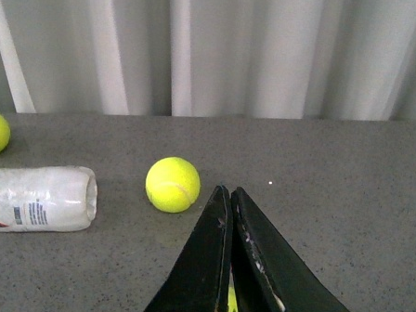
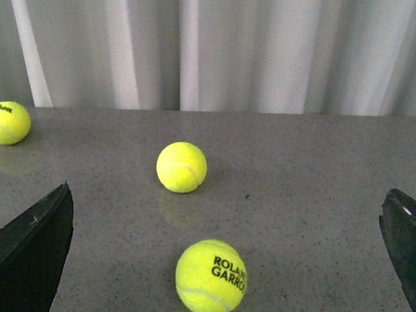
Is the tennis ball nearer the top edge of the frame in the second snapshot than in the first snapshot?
no
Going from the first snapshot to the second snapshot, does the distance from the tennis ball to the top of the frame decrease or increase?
increase
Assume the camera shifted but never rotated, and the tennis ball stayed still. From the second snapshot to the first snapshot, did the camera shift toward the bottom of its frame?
yes
